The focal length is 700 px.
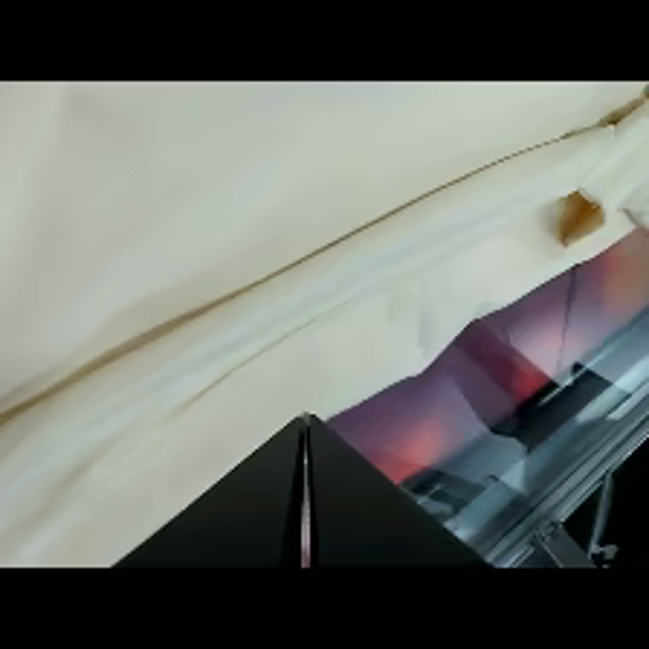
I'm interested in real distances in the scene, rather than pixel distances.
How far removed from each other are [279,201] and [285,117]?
34 mm

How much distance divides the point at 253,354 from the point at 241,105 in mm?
111

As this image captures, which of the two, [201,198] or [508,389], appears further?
[508,389]

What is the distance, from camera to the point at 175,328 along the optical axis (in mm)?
281

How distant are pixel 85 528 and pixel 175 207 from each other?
143 mm

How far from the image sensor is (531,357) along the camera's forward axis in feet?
1.760

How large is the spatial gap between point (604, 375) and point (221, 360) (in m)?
0.463

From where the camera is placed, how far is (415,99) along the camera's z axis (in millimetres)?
312

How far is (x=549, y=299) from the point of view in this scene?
0.511 meters

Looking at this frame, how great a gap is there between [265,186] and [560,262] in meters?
0.268

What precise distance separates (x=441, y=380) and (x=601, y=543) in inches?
16.59

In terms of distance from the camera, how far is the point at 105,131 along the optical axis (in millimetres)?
227

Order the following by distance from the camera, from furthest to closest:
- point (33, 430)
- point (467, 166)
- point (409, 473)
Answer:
point (409, 473) → point (467, 166) → point (33, 430)

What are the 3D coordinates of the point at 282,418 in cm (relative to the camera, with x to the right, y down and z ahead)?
(-1.0, 4.2, 34.9)

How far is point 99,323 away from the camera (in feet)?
0.842

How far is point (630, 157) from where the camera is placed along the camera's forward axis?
0.458 metres

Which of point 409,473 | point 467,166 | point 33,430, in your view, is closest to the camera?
point 33,430

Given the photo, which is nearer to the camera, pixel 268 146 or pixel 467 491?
pixel 268 146

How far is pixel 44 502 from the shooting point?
10.86 inches

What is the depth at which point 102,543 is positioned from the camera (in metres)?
0.306

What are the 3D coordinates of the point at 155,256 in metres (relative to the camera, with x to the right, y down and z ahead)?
(-0.055, -0.030, 0.260)

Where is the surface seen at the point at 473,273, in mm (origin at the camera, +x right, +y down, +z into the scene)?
(100, -36, 405)

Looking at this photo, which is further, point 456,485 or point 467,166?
point 456,485
